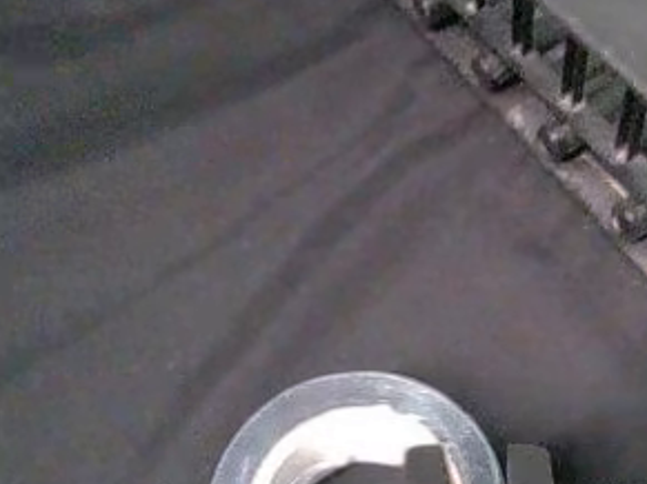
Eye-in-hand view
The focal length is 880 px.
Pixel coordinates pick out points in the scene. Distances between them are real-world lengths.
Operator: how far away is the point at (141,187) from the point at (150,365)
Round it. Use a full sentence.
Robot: In the real scene, the point at (150,365) and the point at (141,187) are separated by 2 inches, point to point.
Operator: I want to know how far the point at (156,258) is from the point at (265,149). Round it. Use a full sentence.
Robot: The distance from the point at (156,258) to the point at (265,149) is 2 inches.
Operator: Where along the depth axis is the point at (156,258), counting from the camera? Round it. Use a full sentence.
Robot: Relative to the camera, the point at (156,258) sits at a depth of 10 inches.
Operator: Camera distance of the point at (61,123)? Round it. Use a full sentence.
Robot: In camera coordinates, the point at (61,123) has a depth of 11 inches.
